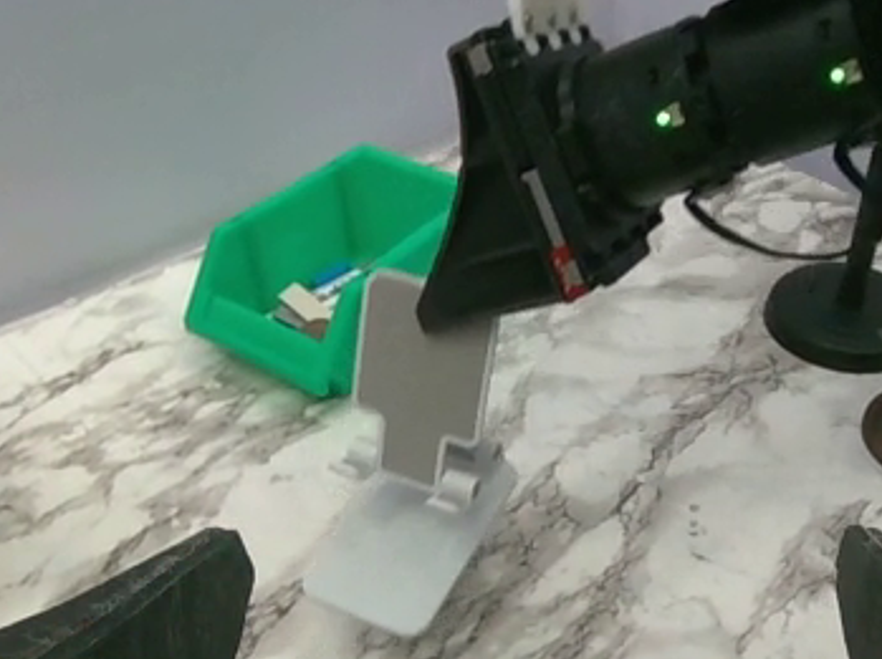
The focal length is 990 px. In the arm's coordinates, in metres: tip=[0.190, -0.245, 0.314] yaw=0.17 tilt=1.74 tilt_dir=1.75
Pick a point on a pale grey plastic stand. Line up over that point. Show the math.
Pale grey plastic stand: at (390, 564)
Going straight down, the gripper lands: below the image
Gap right in the image ≈ -0.078 m
Gap up in the image ≈ 0.207 m
Image right, in the arm's axes = (cos(yaw), sin(yaw)) = (cos(0.17), sin(0.17)) = (0.986, 0.169)
Image up, in the arm's axes = (-sin(yaw), cos(yaw)) = (-0.169, 0.986)
Move = gap right * image right + gap up * image up = -0.078 * (0.986, 0.169) + 0.207 * (-0.169, 0.986) = (-0.112, 0.191) m
Goal = tip + move = (0.190, -0.245) + (-0.112, 0.191) = (0.078, -0.054) m
Distance to move = sqrt((-0.112)^2 + 0.191^2) = 0.221 m
Lined up to begin with (within 0.02 m)? 0.221 >= 0.02, so no
